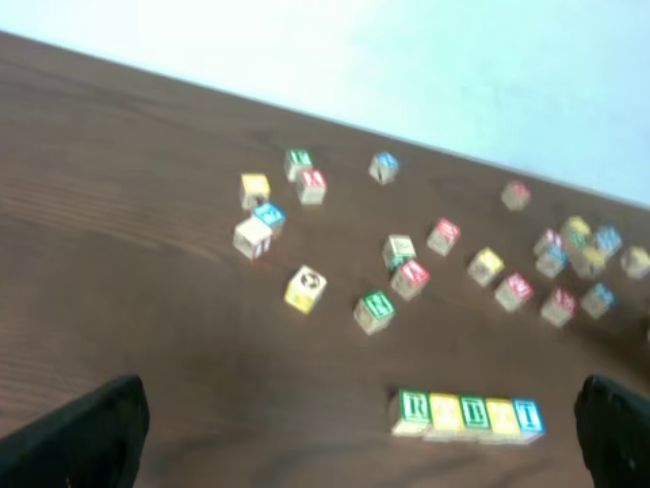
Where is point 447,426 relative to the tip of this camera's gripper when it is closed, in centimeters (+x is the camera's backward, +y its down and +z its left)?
(-29.5, 13.1, -10.5)

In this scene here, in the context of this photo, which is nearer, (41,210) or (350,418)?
(350,418)

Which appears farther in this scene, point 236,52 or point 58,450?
point 236,52

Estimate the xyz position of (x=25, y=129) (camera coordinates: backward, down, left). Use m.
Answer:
(-0.552, -0.137, 0.359)

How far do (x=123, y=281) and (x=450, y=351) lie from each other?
34.9 centimetres

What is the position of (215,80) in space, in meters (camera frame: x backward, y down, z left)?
(-0.714, -0.260, 0.172)

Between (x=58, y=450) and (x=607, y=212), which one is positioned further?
(x=607, y=212)

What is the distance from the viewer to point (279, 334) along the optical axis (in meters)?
0.446

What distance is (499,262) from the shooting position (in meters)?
0.563

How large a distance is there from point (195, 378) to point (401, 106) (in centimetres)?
54.0

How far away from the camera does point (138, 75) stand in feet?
2.271

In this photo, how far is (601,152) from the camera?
77.3 centimetres

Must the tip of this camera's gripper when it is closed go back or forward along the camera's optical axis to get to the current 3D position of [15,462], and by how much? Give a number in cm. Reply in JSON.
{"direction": "back", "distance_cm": 2.8}

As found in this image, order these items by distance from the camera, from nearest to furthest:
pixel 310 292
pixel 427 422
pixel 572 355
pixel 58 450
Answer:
pixel 58 450
pixel 427 422
pixel 310 292
pixel 572 355

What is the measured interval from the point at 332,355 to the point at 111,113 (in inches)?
17.65

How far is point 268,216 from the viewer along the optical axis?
1.674 feet

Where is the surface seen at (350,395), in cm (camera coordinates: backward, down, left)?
(-42.0, 14.5, -2.5)

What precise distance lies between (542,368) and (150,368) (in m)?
0.423

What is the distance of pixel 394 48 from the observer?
0.661 m

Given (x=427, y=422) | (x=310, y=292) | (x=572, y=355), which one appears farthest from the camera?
(x=572, y=355)

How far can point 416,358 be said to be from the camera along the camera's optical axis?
18.36 inches

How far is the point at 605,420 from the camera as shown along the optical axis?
79 mm

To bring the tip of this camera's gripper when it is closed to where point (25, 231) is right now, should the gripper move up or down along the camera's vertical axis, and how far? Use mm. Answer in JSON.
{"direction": "up", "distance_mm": 46}

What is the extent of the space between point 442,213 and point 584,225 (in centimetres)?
24.7

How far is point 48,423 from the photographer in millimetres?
75

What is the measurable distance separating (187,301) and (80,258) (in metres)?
0.114

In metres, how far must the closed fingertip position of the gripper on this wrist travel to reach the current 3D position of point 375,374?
0.363
